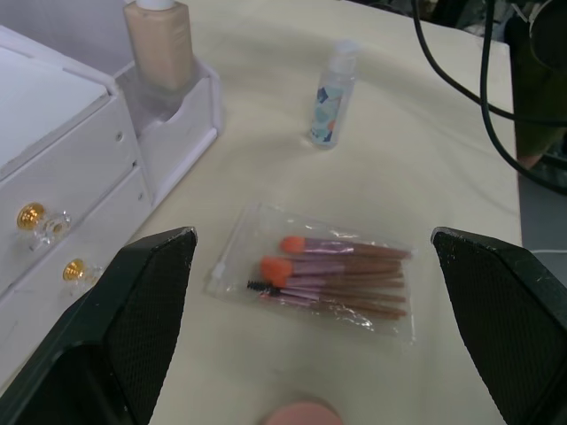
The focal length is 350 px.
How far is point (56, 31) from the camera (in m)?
0.318
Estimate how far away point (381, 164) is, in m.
0.362
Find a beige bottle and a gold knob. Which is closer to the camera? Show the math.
Beige bottle: pixel (158, 22), depth ≈ 24.4 cm
Gold knob: pixel (32, 212), depth ≈ 16.6 cm
Comparison: 16.6 < 24.4
Closer: gold knob
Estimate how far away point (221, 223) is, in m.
0.299
